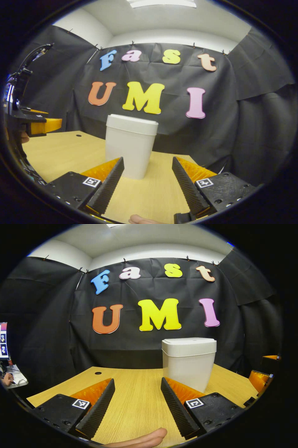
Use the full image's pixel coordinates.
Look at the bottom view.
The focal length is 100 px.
Which one is less deep in the scene, the spot at (144,280) or the wooden desk @ (134,398)? Answer: the wooden desk @ (134,398)
the depth at the white garbage bin @ (188,362) (cm)? Don't use digits. Answer: twenty-seven centimetres
How far is the spot at (157,386) from where the picture was taken (cm)? Don't use digits. Answer: forty-four centimetres
Checking: how far is the spot at (151,294) from my camera right now (cm)? Don't use digits. Answer: seventy-seven centimetres
